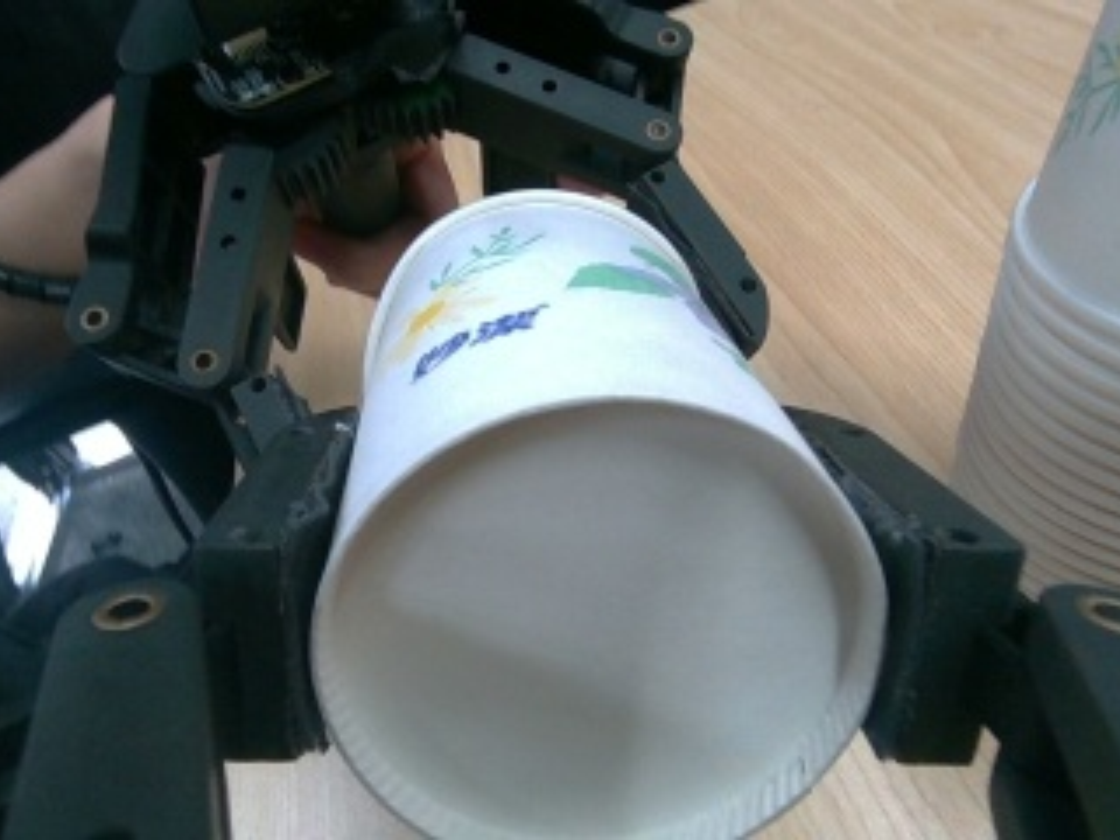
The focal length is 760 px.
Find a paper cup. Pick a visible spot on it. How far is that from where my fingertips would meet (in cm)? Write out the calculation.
Where the fingertips would meet: pixel (559, 463), depth ~ 11.2 cm
Paper cup: pixel (600, 607), depth ~ 7.0 cm
Forward = object depth - fingertip depth = 7.0 - 11.2 = -4.2 cm
Right of the fingertips ~ 0.0 cm
Down from the fingertips ~ 1.1 cm
Straight-line distance = sqrt(forward**2 + right**2 + down**2) = sqrt((-4.2)**2 + 0.0**2 + 1.1**2) = 4.3 cm
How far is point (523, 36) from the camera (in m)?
0.16
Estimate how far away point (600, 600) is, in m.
0.07
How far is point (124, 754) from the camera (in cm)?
5.2
